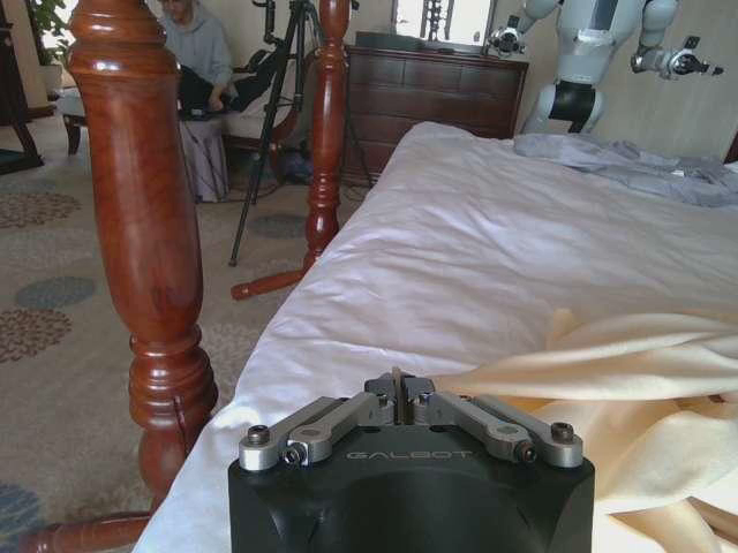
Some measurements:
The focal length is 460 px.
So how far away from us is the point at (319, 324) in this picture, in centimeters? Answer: 41.9 centimeters
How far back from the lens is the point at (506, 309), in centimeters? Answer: 47.7 centimeters
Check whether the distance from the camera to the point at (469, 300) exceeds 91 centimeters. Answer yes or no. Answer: no
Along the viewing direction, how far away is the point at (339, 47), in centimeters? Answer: 120.8 centimeters
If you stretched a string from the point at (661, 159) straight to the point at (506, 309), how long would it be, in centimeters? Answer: 107.5 centimeters
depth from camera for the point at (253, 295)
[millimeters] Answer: 1640 millimeters
